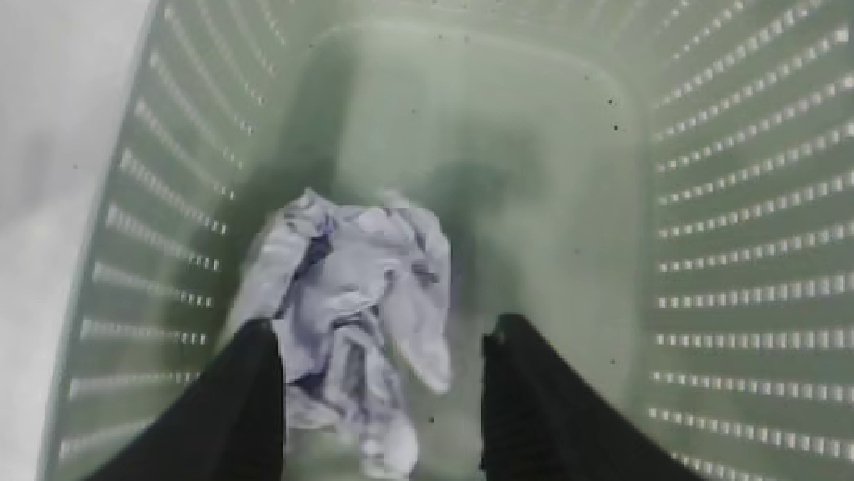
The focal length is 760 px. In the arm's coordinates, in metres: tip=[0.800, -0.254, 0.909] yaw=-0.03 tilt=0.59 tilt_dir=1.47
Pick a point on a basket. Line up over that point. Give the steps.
Basket: at (604, 60)
Where the gripper would land: (363, 325)
Offset right in the picture ≈ 0.081 m
Offset up in the picture ≈ 0.082 m
Picture right, in the arm's axes = (cos(yaw), sin(yaw)) = (cos(-0.03), sin(-0.03)) = (1.000, -0.030)
Picture up, in the arm's axes = (-sin(yaw), cos(yaw)) = (0.030, 1.000)
Move = offset right * picture right + offset up * picture up = 0.081 * (1.000, -0.030) + 0.082 * (0.030, 1.000) = (0.083, 0.080) m
Target = tip + move = (0.800, -0.254) + (0.083, 0.080) = (0.883, -0.174) m
Distance to move = sqrt(0.083^2 + 0.080^2) = 0.115 m
Lined up before the move (within 0.02 m)? 0.115 >= 0.02, so no
